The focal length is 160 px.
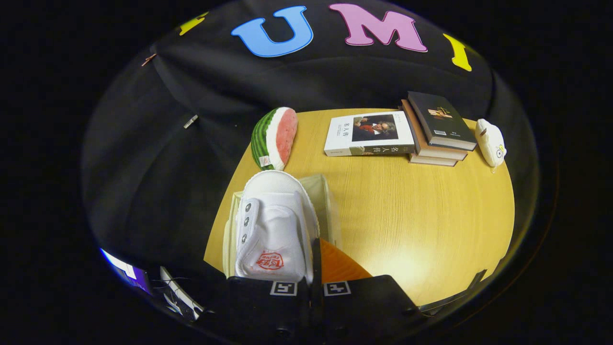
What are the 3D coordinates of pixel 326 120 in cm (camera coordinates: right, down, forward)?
(6.6, -28.3, 62.0)

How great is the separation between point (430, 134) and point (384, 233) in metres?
0.316

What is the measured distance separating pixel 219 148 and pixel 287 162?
650 millimetres

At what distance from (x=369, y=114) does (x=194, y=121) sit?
94.6 centimetres

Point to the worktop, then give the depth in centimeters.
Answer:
(421, 211), 32.6 centimeters

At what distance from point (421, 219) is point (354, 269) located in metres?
0.340

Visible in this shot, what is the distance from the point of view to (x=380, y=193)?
15.35 inches

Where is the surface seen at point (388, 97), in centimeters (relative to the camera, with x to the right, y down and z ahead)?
(36.4, -43.5, 58.3)

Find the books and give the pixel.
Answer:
(383, 134)

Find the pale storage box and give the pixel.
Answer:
(330, 206)

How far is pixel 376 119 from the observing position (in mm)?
454

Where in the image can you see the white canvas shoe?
(275, 225)

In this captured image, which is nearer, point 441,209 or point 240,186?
point 441,209

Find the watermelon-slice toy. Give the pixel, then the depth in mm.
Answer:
(275, 139), 474 mm

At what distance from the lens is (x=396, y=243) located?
308 mm

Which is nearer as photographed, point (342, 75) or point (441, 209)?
point (441, 209)

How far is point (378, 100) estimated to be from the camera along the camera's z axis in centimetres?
61.1

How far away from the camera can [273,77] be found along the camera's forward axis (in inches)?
22.15

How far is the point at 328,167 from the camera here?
0.484 m

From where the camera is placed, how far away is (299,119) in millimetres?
679

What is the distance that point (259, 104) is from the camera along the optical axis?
2.305 feet

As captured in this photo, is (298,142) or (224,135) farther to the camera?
(224,135)

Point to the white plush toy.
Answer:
(491, 142)
